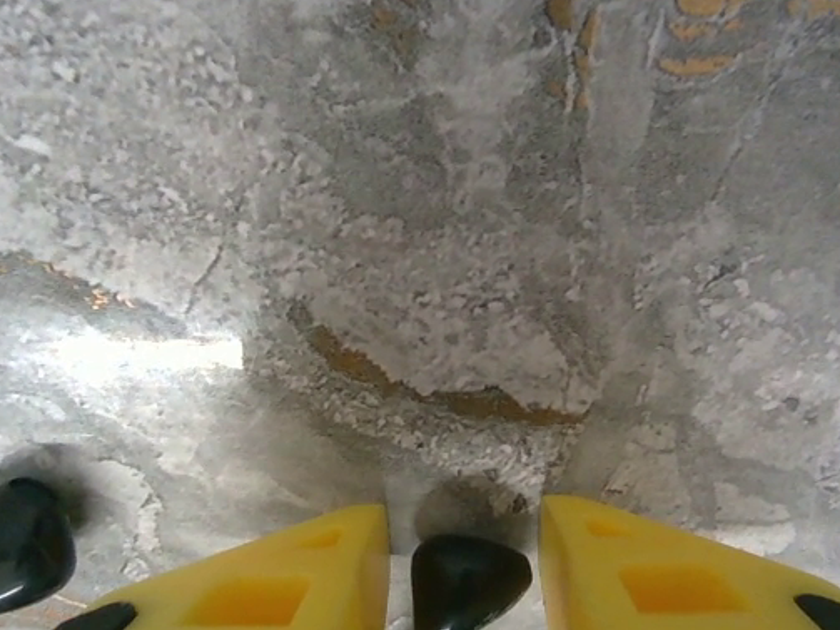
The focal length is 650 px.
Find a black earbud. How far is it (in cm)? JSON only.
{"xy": [458, 592], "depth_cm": 8.7}
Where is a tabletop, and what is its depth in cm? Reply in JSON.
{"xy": [423, 132], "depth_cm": 7.0}
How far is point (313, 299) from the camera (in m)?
0.078
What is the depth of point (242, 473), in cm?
9.0
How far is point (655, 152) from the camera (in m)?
0.071
